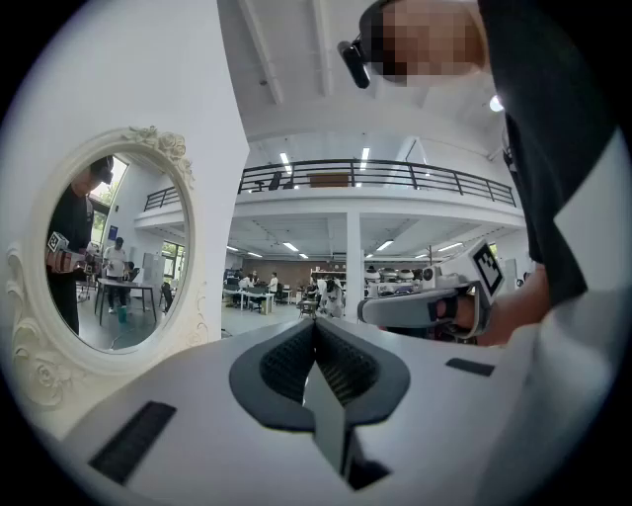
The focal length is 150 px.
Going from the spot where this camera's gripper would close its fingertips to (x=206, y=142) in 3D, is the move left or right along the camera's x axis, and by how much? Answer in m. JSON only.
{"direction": "left", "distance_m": 0.460}

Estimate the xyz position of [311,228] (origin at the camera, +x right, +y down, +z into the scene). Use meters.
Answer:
(-0.100, -0.517, 3.480)

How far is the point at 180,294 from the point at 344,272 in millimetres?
5111

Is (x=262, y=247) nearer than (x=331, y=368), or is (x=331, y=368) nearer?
(x=331, y=368)

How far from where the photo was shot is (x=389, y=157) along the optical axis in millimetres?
3672

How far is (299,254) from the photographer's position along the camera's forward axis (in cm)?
517.3

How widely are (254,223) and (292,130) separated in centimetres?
240.4

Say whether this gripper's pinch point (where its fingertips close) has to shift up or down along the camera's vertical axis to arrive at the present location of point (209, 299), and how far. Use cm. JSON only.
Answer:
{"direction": "down", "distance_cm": 16.4}

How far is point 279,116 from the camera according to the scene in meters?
2.569

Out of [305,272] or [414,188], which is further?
[305,272]

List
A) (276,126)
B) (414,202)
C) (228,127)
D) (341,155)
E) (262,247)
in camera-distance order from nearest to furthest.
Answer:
(228,127) < (414,202) < (276,126) < (341,155) < (262,247)

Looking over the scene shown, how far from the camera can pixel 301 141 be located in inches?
137.98

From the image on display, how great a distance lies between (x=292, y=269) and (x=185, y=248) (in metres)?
4.962

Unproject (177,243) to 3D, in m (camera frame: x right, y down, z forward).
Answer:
(-0.493, -0.025, 0.418)

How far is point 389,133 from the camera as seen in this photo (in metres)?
3.043

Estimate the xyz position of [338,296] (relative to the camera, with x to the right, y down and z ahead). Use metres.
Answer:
(0.482, 0.998, 3.101)

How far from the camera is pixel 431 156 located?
283.1cm

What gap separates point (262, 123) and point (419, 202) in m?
3.750

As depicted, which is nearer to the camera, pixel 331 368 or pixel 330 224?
pixel 331 368

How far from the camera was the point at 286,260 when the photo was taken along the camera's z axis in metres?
5.290

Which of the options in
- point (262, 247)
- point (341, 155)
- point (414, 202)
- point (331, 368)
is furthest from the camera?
point (262, 247)

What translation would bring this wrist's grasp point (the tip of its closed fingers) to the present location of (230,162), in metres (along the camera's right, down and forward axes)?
(-0.458, -0.519, 0.548)

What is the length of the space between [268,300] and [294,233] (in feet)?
8.212

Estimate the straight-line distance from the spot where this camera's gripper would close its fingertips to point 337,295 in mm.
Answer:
3170

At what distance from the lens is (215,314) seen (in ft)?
1.961

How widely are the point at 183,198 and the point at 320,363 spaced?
61.6 centimetres

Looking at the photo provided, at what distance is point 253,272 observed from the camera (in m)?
5.064
